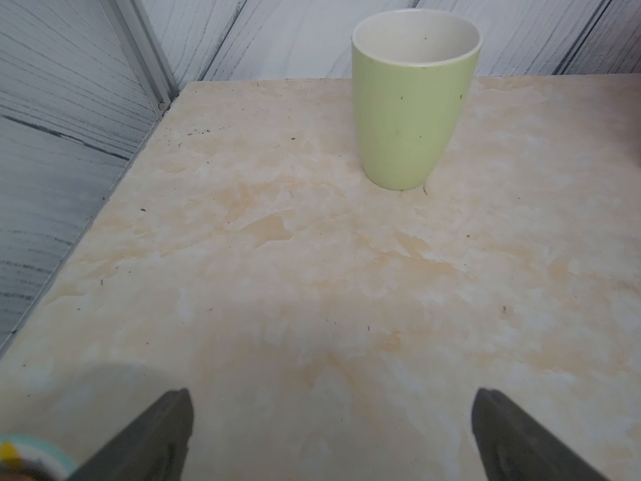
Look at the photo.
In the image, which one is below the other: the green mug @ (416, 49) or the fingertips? the fingertips
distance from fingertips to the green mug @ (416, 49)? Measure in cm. 21.6
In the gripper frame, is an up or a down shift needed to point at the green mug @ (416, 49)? up
